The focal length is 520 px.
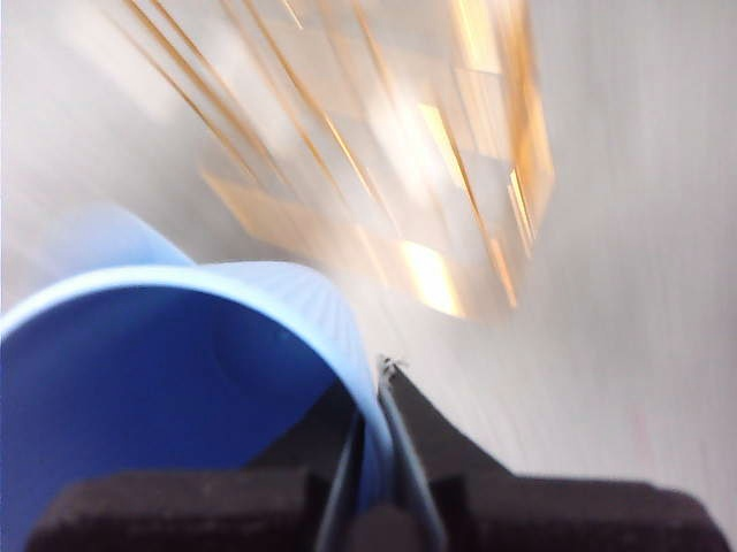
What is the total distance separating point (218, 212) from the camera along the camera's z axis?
1.443ft

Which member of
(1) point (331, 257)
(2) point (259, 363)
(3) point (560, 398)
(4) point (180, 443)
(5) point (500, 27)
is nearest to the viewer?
(4) point (180, 443)

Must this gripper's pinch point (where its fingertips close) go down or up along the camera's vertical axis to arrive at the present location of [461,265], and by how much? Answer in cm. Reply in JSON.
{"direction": "up", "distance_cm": 3.3}

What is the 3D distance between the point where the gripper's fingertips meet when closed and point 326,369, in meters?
0.08

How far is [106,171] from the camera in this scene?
483mm

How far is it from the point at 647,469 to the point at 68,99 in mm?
592

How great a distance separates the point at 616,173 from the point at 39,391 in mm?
361

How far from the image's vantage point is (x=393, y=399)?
0.11 meters

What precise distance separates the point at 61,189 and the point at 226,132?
0.557 feet

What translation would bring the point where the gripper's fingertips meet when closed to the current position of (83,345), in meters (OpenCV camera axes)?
(-0.083, -0.006, 0.015)

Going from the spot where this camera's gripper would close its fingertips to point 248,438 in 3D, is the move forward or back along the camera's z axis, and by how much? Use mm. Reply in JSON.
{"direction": "forward", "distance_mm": 55}

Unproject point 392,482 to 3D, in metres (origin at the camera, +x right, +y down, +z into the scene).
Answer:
(0.003, 0.041, 0.101)

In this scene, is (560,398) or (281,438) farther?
(560,398)

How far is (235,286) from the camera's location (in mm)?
122

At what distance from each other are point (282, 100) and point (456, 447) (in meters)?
0.42

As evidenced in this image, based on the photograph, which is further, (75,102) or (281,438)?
(75,102)

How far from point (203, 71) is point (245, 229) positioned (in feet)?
0.58

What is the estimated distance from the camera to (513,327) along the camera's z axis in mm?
349

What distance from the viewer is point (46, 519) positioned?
53mm

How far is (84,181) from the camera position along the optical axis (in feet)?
1.59

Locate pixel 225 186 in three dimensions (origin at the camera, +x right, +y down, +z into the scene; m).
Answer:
(-0.131, -0.075, 0.446)

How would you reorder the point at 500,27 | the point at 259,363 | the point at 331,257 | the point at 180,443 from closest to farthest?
1. the point at 180,443
2. the point at 259,363
3. the point at 331,257
4. the point at 500,27

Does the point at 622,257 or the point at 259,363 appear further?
the point at 622,257

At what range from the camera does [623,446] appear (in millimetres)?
311

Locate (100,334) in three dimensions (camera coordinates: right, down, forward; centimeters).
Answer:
(-8.2, 1.8, 15.4)

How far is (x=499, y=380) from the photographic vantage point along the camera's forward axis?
340 millimetres

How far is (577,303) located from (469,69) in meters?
0.21
